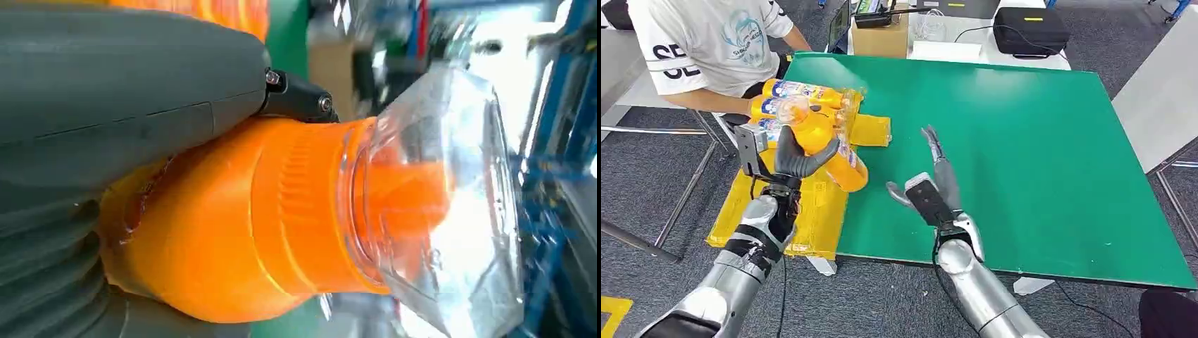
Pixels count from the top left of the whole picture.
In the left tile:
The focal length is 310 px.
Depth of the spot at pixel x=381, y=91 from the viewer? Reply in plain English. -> From the lens, the spot at pixel x=381, y=91 is about 0.769 m away.
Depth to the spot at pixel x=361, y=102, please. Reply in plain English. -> The spot at pixel x=361, y=102 has a depth from the camera of 0.768 m.
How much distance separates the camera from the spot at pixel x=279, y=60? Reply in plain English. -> The depth of the spot at pixel x=279, y=60 is 0.647 m.
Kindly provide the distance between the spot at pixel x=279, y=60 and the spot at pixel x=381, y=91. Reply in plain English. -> Measured point to point, the spot at pixel x=279, y=60 and the spot at pixel x=381, y=91 are 0.280 m apart.
